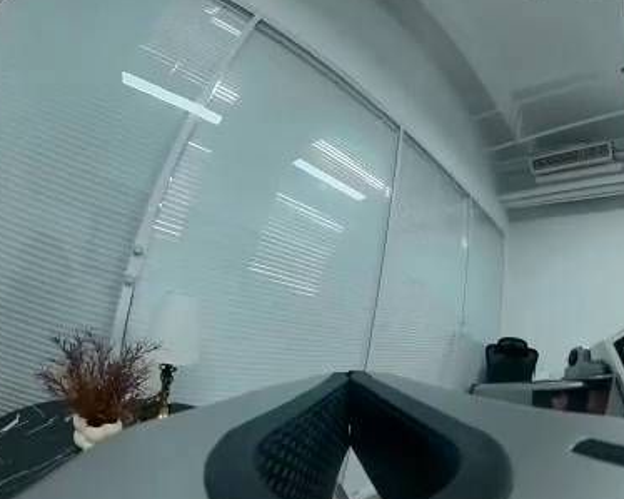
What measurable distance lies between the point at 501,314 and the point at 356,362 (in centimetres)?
226.3

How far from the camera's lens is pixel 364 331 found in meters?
1.19

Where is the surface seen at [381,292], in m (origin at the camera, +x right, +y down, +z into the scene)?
(0.357, 0.227, 1.258)

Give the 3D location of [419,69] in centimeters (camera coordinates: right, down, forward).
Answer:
(84.9, -151.8, 171.2)

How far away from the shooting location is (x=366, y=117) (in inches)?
52.09

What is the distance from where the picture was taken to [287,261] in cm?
100.4

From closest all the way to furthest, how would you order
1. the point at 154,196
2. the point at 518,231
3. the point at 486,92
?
the point at 154,196 < the point at 486,92 < the point at 518,231

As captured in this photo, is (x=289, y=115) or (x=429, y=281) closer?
(x=289, y=115)

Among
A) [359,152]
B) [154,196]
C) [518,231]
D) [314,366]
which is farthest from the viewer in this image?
[518,231]

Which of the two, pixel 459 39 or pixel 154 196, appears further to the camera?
pixel 459 39

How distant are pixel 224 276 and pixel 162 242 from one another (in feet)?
0.76

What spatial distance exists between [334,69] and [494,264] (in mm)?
2423

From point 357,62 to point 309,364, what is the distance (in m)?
1.67

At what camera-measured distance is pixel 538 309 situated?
2.04 m

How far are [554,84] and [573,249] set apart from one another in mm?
1777

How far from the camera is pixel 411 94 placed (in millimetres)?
1593

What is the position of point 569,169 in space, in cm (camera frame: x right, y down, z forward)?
(256.8, -84.5, 170.6)

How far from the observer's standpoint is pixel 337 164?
1181 mm

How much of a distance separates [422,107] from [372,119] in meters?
0.67

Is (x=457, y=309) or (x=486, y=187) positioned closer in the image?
(x=457, y=309)

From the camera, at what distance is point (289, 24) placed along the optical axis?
3.481ft

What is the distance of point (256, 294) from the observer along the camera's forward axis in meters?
0.92

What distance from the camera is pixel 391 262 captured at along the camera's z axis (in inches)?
52.10
